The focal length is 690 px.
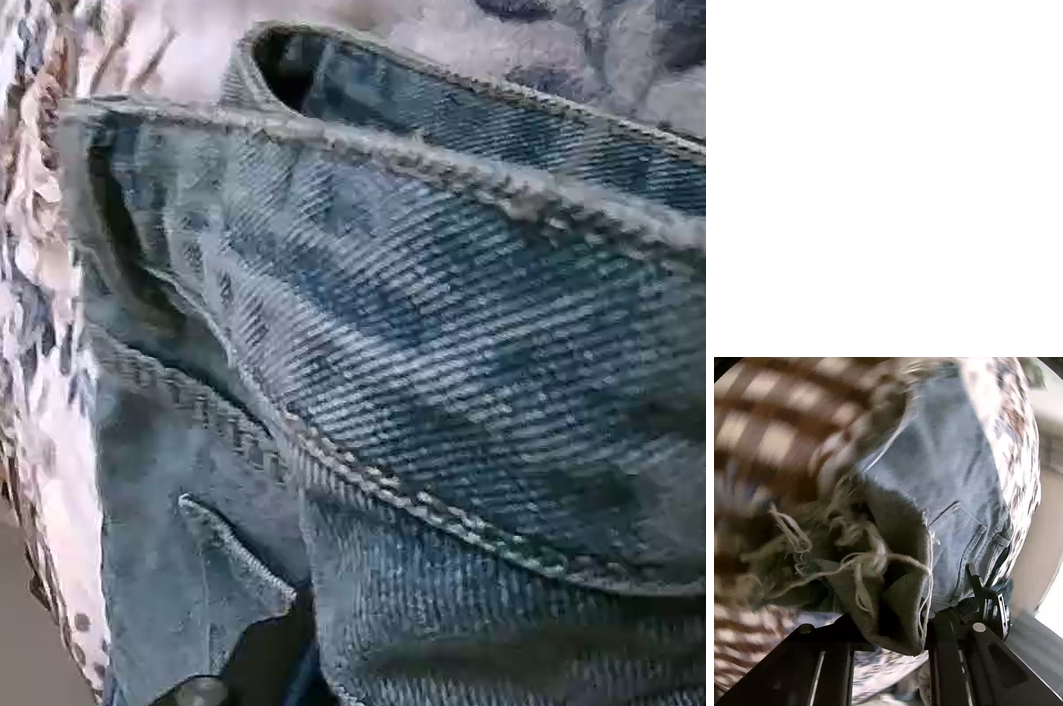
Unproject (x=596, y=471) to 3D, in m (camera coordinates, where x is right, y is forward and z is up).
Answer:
(0.021, 0.057, -0.011)

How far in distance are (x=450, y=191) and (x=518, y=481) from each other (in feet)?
0.088

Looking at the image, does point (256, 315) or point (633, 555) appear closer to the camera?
point (633, 555)

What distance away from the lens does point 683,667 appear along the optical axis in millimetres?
63

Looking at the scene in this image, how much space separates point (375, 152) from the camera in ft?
0.211

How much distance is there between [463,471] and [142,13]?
0.930ft

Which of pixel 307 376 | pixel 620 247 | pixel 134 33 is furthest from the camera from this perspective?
pixel 134 33

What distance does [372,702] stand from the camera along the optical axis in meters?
0.074

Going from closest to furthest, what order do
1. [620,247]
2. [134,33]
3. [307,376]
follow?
[620,247]
[307,376]
[134,33]

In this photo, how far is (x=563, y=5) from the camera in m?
0.092

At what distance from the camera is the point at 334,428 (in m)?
0.070

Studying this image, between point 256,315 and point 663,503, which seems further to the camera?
point 256,315

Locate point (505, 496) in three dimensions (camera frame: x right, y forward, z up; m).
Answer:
(0.014, 0.061, -0.013)

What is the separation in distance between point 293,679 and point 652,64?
0.097 meters

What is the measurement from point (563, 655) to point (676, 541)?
18 mm

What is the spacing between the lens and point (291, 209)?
7.4 cm

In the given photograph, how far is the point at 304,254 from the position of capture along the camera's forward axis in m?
0.072

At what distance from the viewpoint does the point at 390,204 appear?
0.063 metres

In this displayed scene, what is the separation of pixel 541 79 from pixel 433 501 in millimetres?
70

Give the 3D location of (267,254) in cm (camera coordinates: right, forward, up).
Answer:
(-1.0, 7.8, 1.1)

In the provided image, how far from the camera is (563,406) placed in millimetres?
57
